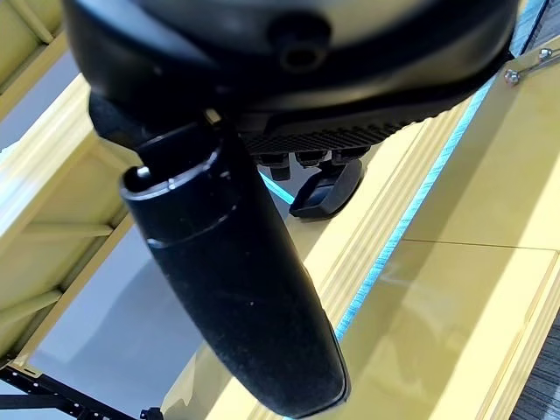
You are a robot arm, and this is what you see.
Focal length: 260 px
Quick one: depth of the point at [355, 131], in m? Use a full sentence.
Measured from the camera, the point at [355, 131] is 0.069 metres away.
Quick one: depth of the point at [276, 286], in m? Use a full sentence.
Measured from the camera, the point at [276, 286] is 0.067 metres away.
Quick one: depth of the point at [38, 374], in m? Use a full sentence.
Measured from the camera, the point at [38, 374] is 0.672 metres away.
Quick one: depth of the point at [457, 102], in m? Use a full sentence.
Measured from the camera, the point at [457, 102] is 0.063 metres away.
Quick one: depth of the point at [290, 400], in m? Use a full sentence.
Measured from the camera, the point at [290, 400] is 0.084 metres away.
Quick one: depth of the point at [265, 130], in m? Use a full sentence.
Measured from the camera, the point at [265, 130] is 0.065 metres away.
